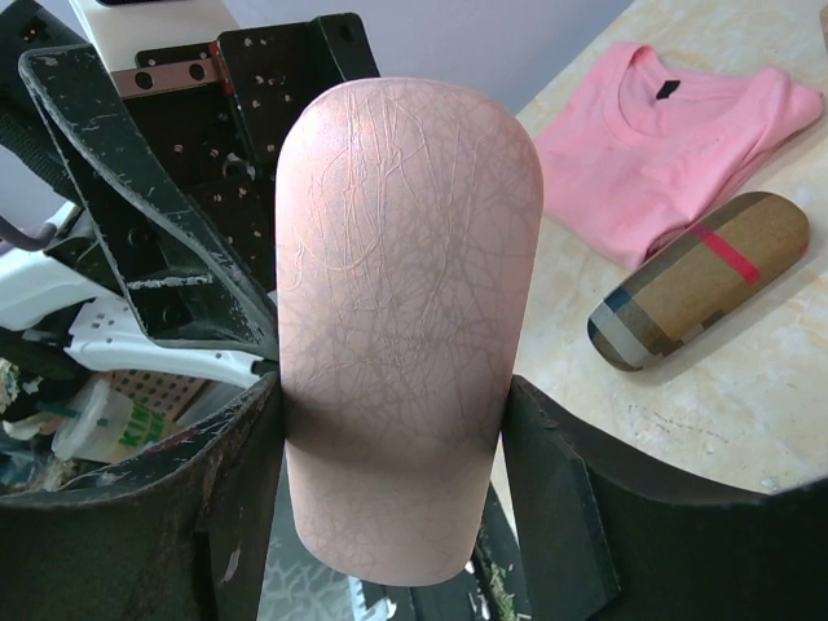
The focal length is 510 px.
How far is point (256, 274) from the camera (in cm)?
21.0
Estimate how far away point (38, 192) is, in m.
0.611
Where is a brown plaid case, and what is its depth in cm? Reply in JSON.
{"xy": [743, 245], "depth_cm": 33.3}
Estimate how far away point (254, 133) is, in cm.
20.1
